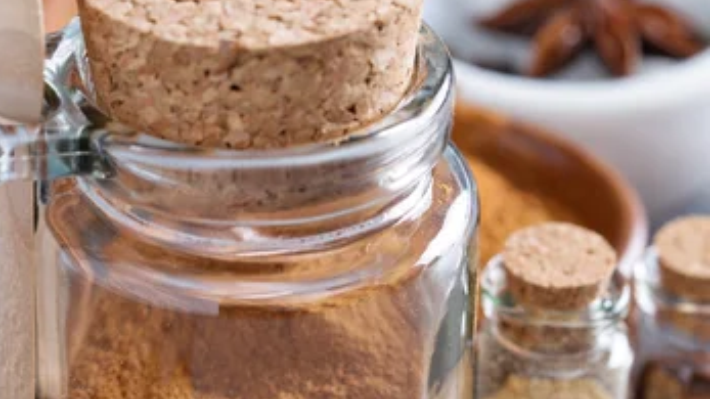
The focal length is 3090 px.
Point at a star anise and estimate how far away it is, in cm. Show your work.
Position in the image: (594, 19)
Opposite edges: (477, 19), (696, 29)
Apparent span = √((696 − 477)² + (29 − 19)²) = 219 px
Actual span ≈ 4.3 cm
Depth = focal length × actual span / apparent span = 3090 × 4.3 / 219 = 60.7 cm
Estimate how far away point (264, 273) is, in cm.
43.7
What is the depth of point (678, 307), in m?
0.499
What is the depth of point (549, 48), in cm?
60.4
